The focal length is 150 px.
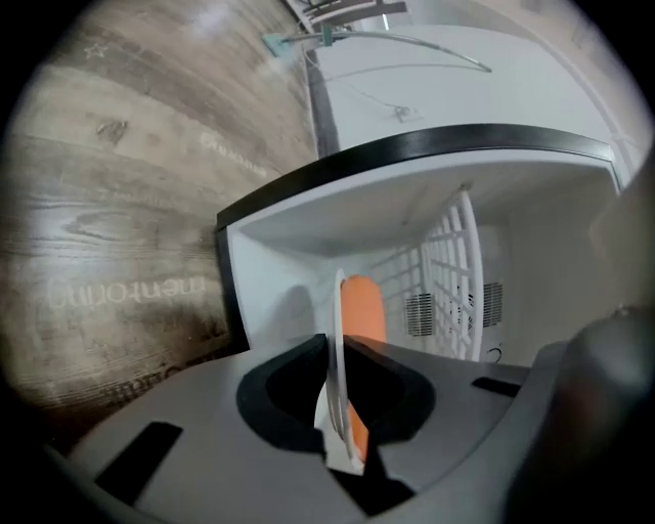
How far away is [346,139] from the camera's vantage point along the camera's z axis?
1.580 feet

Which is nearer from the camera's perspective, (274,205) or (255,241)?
(274,205)

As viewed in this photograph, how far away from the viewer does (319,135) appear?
52.2cm

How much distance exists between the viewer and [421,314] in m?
0.261

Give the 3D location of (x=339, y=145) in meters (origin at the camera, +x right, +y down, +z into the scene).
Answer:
(0.039, -0.423, 0.492)

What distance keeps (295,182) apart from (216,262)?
13.6 centimetres

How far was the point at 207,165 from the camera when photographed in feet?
0.501

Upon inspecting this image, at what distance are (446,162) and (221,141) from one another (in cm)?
28.0

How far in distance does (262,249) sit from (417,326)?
30.6 cm

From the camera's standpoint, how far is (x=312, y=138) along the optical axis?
0.510m

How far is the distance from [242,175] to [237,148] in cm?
5.2

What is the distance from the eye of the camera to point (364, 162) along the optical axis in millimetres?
85

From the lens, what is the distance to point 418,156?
0.074m

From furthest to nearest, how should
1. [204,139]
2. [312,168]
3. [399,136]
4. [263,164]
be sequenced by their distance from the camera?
1. [263,164]
2. [204,139]
3. [312,168]
4. [399,136]

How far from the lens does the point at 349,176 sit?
0.294ft

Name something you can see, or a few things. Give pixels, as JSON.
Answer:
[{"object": "plate", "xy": [335, 343]}]

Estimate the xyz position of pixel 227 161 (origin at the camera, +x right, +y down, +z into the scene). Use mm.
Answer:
(-151, -148, 182)

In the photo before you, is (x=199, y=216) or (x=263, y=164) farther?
(x=263, y=164)
